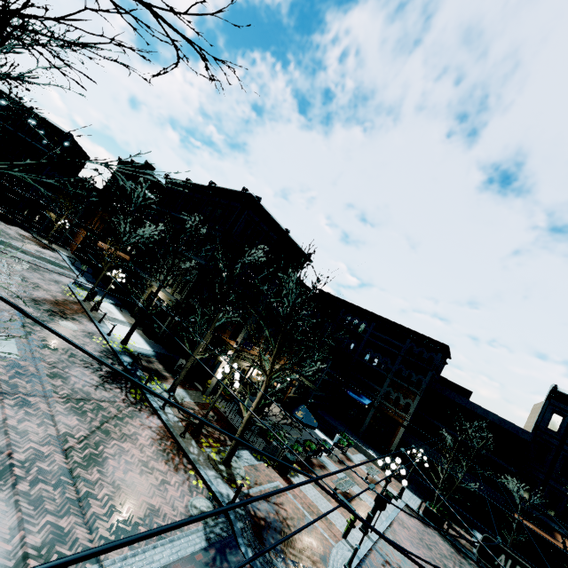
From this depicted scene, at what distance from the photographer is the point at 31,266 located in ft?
78.1

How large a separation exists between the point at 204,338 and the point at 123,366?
4678mm

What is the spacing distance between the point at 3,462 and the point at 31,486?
1005 millimetres

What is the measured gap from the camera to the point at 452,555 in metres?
16.5

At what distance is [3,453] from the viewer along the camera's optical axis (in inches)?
295

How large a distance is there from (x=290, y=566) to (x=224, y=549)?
8.15 ft

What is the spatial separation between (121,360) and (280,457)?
33.7ft

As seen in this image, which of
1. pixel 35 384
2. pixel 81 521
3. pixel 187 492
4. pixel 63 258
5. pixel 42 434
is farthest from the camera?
pixel 63 258

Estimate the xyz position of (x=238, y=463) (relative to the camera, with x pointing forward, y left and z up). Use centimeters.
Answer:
(1284, 207, -813)

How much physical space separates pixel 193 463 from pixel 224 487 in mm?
1514

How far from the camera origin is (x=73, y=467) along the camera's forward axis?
8227 millimetres

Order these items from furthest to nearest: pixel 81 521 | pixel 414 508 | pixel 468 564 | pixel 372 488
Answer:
1. pixel 414 508
2. pixel 468 564
3. pixel 81 521
4. pixel 372 488

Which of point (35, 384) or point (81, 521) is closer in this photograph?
point (81, 521)

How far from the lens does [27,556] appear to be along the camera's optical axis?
226 inches

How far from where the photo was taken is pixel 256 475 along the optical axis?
42.1 feet

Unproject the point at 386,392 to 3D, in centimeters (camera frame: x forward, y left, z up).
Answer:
(2844, -1026, -1089)

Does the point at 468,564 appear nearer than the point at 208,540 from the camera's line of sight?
No

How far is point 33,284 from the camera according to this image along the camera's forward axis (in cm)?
2017

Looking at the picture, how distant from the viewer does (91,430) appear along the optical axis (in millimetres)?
9984

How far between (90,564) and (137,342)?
51.3 ft

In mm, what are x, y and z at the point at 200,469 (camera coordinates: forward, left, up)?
(10977, 3242, -7186)

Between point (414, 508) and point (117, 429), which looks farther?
point (414, 508)

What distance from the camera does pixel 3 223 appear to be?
111 feet
